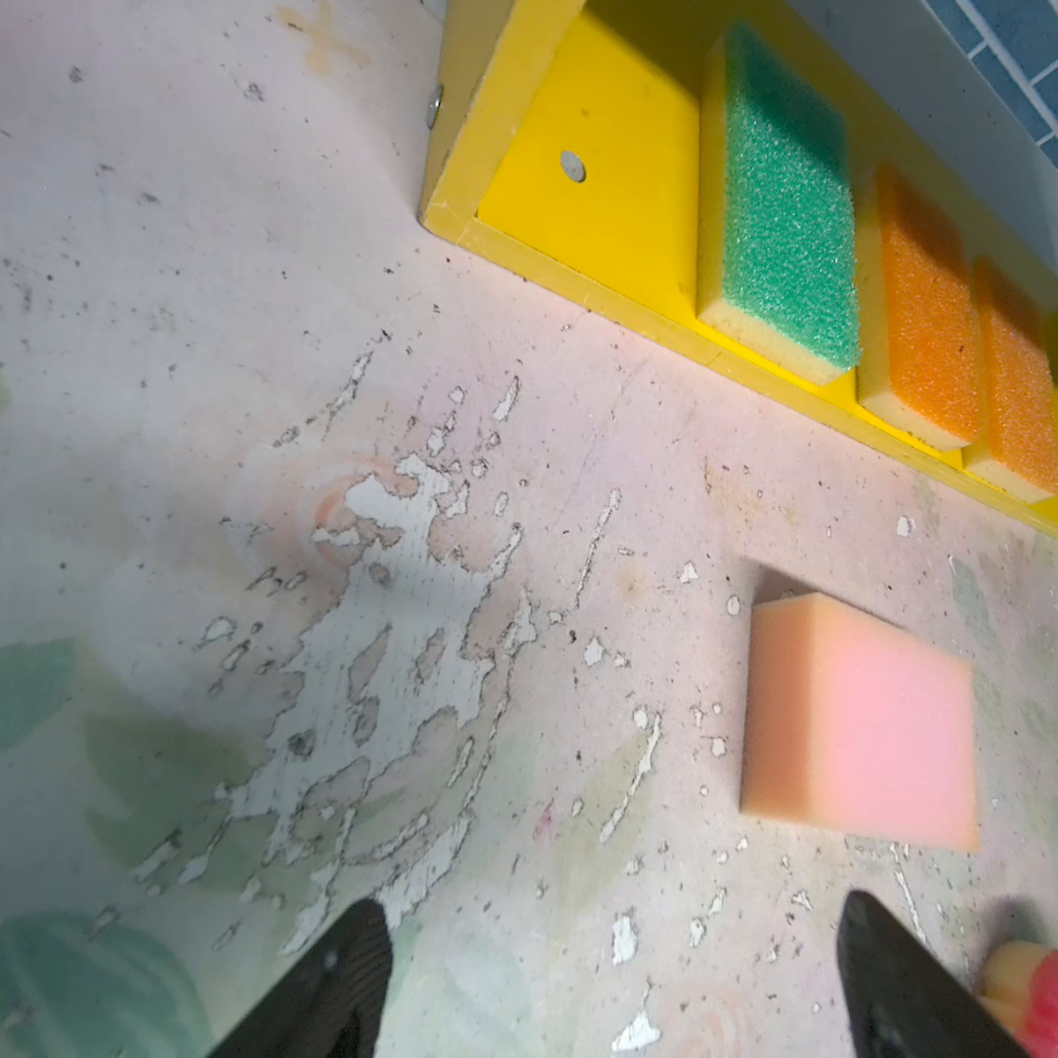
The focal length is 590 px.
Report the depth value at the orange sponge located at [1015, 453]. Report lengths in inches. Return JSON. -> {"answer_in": 12.0}
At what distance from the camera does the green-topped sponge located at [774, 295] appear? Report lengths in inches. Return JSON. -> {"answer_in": 8.4}
